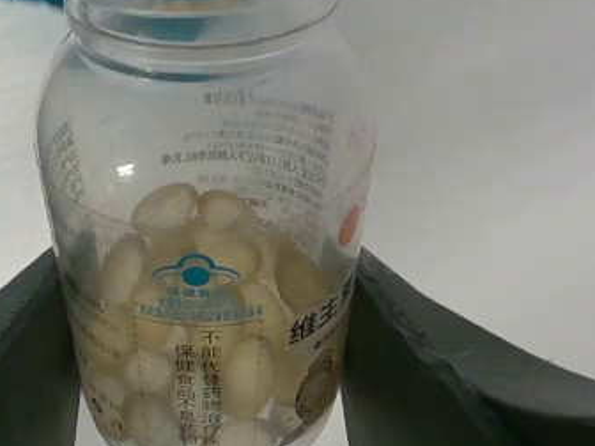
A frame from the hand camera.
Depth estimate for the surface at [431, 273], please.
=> 30.1cm.
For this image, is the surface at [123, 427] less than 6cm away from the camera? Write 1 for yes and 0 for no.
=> 0
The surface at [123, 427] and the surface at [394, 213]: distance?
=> 19.3cm.
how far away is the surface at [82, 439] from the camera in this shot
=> 29.5cm.
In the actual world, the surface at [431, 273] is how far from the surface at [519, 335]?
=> 4.8cm.
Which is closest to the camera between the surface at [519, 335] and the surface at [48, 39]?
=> The surface at [48, 39].
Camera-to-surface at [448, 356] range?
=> 8.8cm.
